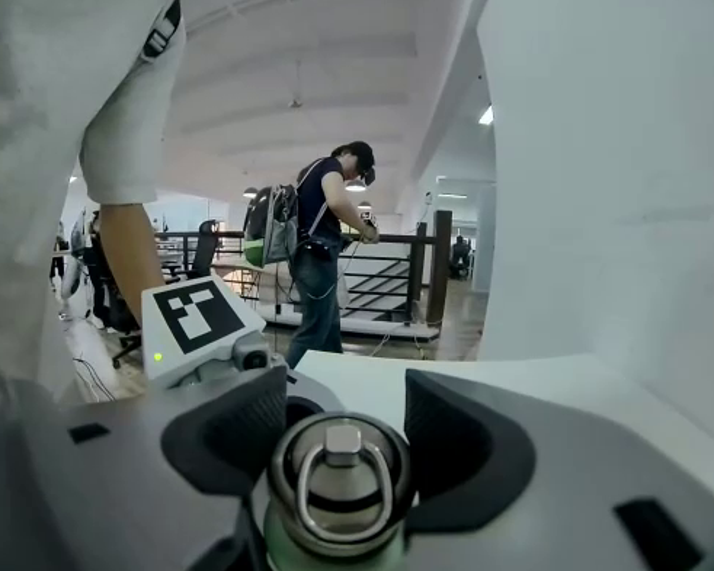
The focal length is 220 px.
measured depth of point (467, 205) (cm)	424.0
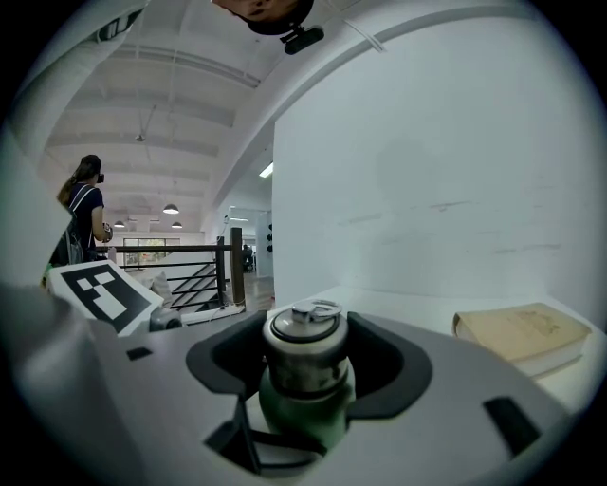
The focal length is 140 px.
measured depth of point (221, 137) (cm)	283.8
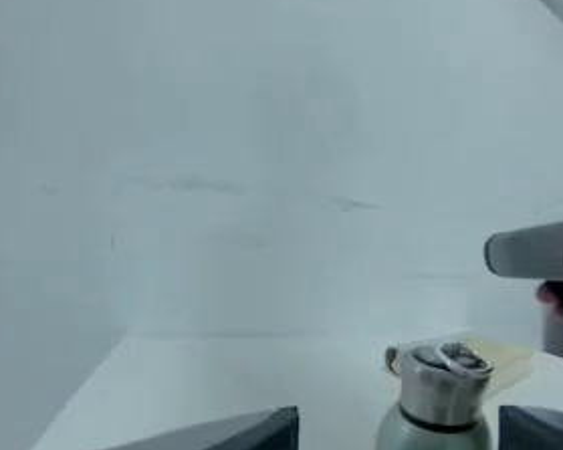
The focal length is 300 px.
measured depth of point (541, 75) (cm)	81.5
